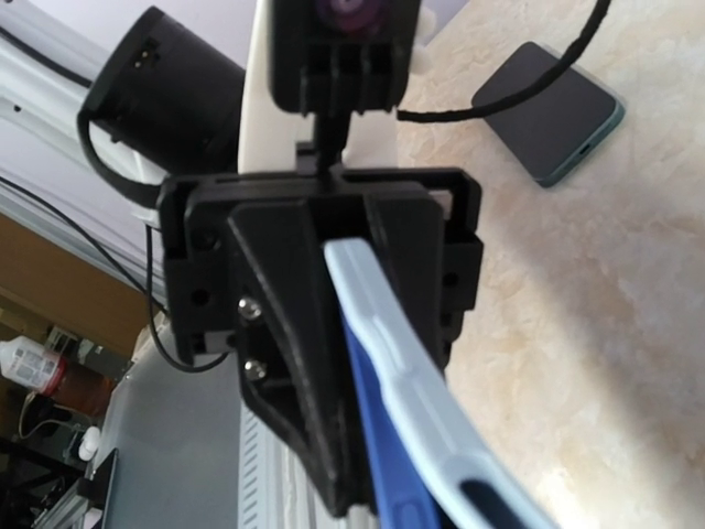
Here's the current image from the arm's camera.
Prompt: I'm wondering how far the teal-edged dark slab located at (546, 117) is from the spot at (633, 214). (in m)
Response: About 0.111 m, straight-line.

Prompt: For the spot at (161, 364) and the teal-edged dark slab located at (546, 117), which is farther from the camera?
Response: I think the spot at (161, 364).

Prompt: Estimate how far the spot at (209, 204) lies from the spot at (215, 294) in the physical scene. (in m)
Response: Estimated: 0.032 m.

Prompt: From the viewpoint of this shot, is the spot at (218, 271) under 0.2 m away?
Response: Yep.

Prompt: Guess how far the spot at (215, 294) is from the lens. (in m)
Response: The camera is 0.167 m from the spot at (215, 294).

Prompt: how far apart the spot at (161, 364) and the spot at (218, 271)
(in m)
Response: Looks like 0.663 m.

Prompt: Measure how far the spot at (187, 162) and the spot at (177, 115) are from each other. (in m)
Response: About 0.021 m.

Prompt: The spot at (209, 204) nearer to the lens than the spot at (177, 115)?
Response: Yep.

